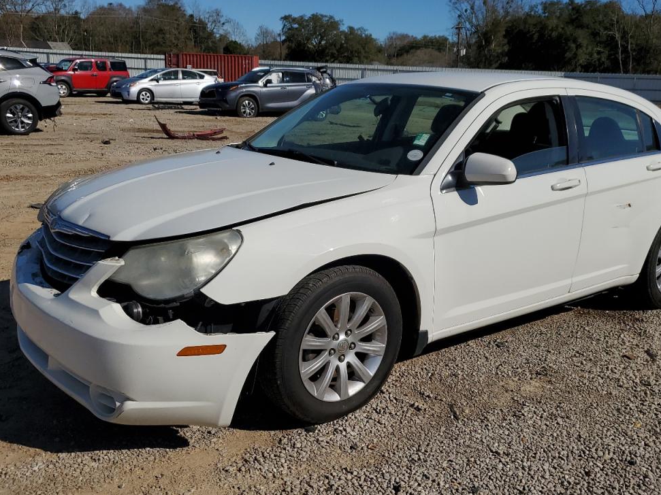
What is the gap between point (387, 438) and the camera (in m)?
3.37

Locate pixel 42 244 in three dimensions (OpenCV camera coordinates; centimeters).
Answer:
(-146, -2, 368)

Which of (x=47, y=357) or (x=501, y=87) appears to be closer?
(x=47, y=357)

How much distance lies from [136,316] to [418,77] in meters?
2.63

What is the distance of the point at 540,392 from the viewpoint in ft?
12.7

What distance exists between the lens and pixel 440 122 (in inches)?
157

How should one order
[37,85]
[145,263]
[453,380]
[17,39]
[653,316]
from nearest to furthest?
[145,263] → [453,380] → [653,316] → [37,85] → [17,39]

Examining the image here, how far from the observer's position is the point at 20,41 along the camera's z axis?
6641 centimetres

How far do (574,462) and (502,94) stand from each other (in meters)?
2.09

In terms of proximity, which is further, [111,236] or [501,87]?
[501,87]

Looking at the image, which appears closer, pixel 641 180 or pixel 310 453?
pixel 310 453

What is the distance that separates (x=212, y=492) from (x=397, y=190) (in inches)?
64.8

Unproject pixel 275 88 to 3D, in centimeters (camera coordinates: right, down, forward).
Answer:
(-181, -527, 2369)

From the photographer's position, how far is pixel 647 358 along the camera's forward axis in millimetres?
4369

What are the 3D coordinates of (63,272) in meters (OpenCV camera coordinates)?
(-1.20, 0.11, 3.26)

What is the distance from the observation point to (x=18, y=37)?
71064 millimetres

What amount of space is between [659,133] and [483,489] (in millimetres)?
3231

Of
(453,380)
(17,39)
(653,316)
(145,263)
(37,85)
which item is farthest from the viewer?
(17,39)

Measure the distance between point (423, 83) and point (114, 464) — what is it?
2795 millimetres

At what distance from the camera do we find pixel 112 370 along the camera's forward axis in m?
2.90

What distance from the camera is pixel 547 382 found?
4011 mm

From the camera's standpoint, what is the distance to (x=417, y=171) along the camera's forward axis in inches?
146

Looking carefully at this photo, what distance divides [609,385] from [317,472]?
74.1 inches
